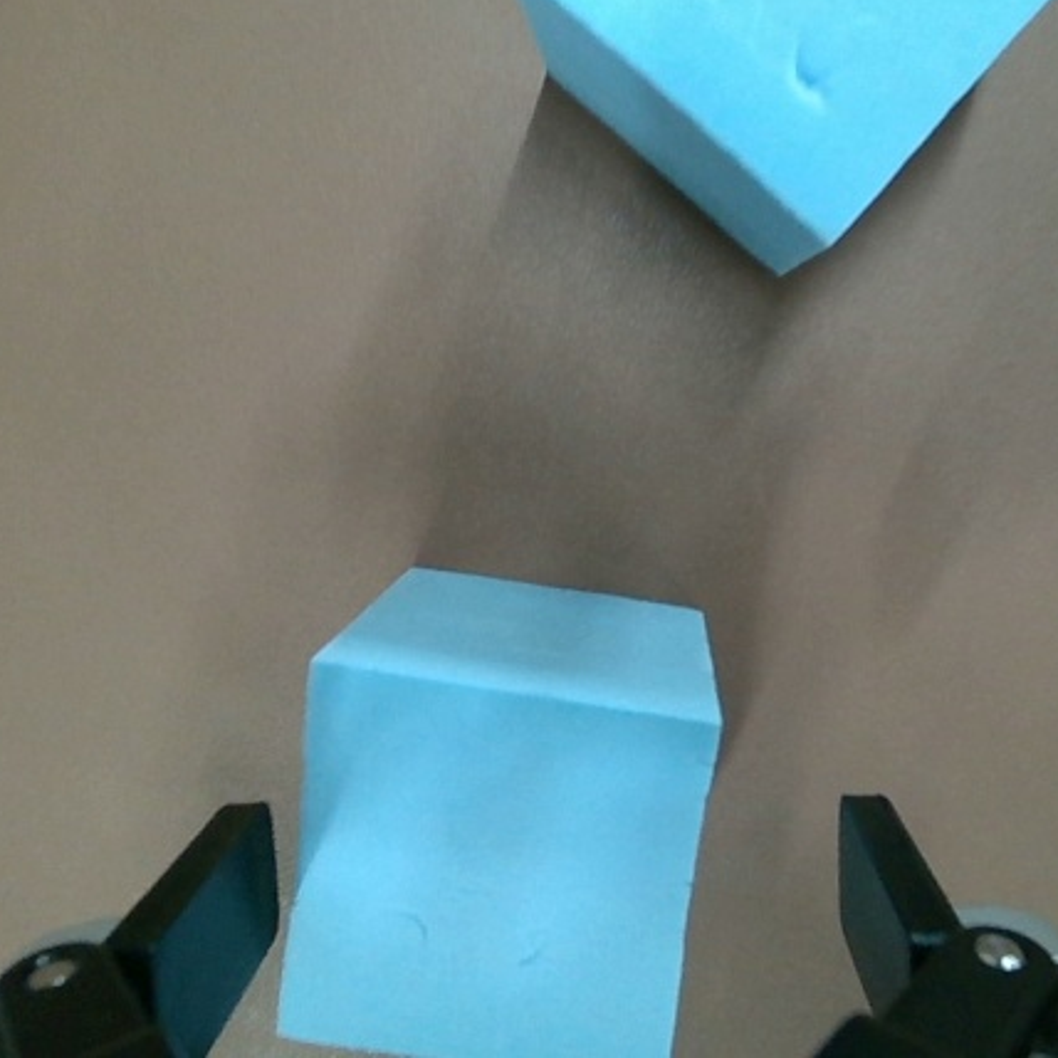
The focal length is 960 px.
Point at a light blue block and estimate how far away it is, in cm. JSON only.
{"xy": [512, 737], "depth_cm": 13.6}
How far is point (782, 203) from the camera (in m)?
0.127
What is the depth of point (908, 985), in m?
0.101
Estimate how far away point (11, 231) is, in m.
0.188
